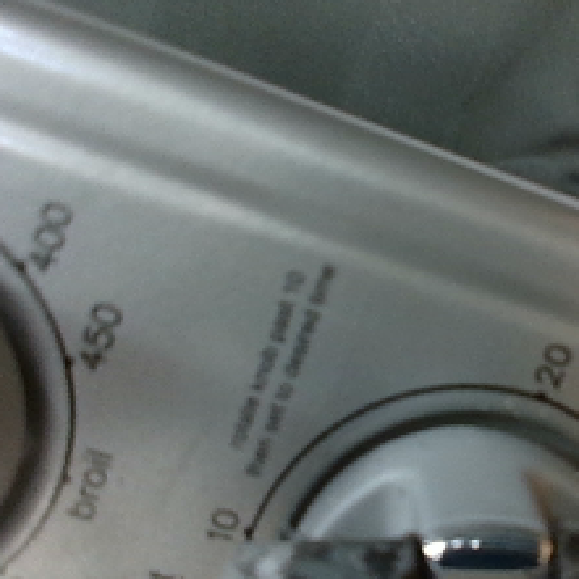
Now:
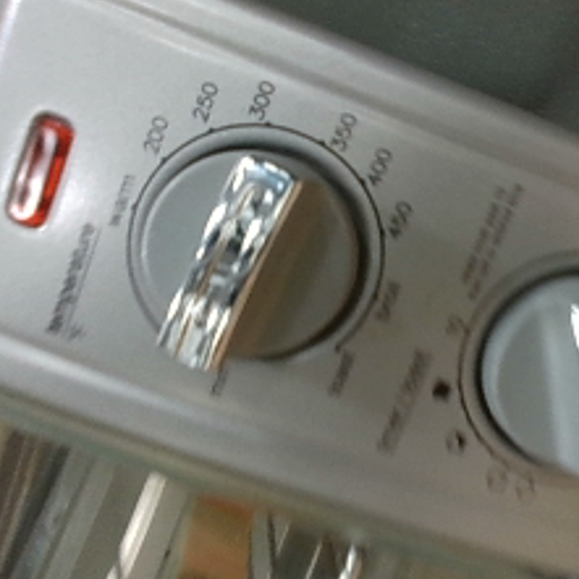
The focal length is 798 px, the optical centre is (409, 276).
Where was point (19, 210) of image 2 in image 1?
out of view
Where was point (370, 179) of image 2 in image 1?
[35, 261]
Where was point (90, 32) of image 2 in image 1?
out of view
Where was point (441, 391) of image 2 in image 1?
out of view
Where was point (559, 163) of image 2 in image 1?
[408, 226]
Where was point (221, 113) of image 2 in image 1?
out of view
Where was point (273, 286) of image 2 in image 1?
out of view
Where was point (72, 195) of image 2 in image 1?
out of view
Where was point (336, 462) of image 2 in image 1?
out of view
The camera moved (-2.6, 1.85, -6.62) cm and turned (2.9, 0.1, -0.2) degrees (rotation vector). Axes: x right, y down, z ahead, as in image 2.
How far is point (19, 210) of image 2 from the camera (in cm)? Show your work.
In image 1: out of view, so can't triangulate
Depth by eye ≈ 13.7 cm
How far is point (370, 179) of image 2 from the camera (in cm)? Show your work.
In image 1: (35, 261)
Lens distortion: small
With the camera's turn undone = (35, 261) rotated by (-2.9, -0.1, 0.2) degrees = (33, 300)
Parallax in x = 33 − 370 = -337 px
Pixels from centre = 33 − 409 = -376 px
Depth = (focal length × move right − pixels from centre × move ahead) ÷ parallax = (798 × (-2.6) − (-376) × (-6.62)) ÷ (-337) = (-2074.8 − 2489.12) ÷ (-337) = -4563.92 ÷ (-337) = 13.5 cm
